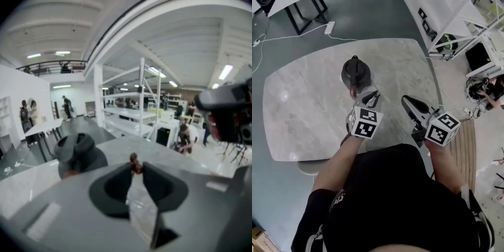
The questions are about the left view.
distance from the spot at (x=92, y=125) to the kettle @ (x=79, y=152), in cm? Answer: My estimate is 335.9 cm.
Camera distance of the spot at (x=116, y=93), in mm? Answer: About 1967 mm.
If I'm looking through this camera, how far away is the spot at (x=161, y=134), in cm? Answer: Around 198.3 cm.
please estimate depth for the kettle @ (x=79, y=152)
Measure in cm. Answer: 13.3 cm from the camera.
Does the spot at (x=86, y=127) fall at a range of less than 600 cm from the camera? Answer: Yes.
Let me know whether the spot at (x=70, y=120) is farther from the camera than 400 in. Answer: No.
